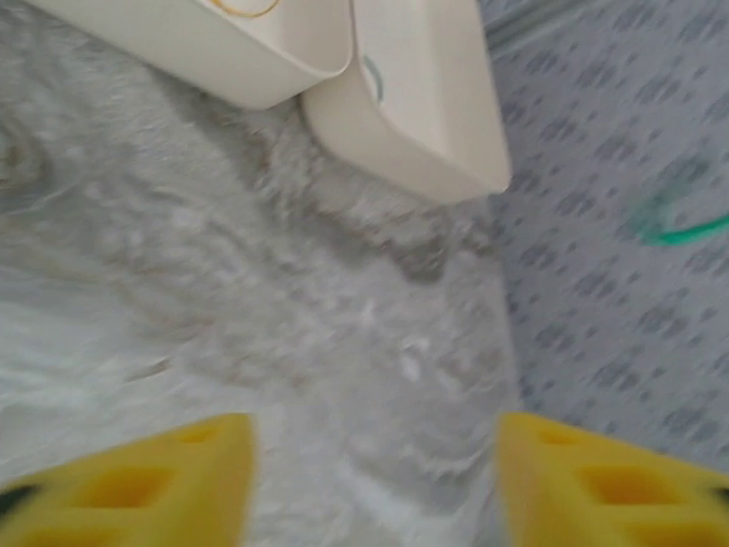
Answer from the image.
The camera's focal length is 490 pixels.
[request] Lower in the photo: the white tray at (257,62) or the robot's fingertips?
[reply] the robot's fingertips
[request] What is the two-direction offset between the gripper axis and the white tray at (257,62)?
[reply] 6.9 centimetres to the left; 5.1 centimetres up
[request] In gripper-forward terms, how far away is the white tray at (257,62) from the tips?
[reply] approx. 24.0 centimetres
